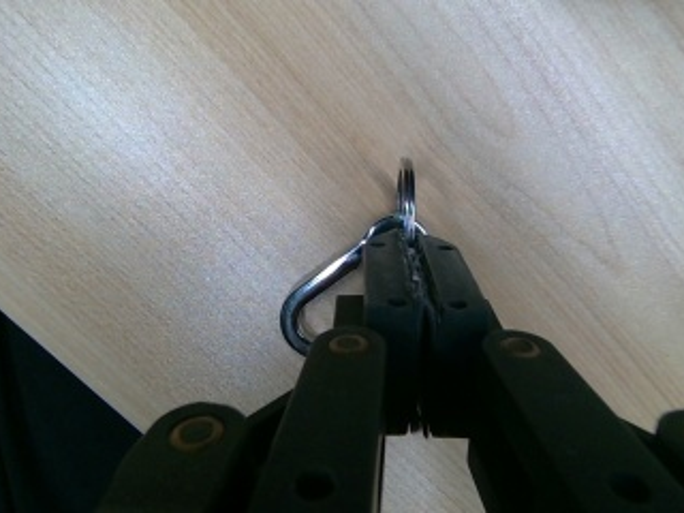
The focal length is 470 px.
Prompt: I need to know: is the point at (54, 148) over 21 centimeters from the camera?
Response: nope

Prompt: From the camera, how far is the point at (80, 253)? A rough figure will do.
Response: about 13 centimeters

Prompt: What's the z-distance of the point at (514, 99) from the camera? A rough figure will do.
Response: about 12 centimeters

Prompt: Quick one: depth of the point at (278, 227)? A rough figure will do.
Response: about 13 centimeters

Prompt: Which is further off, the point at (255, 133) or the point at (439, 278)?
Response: the point at (255, 133)

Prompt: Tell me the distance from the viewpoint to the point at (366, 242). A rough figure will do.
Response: about 12 centimeters

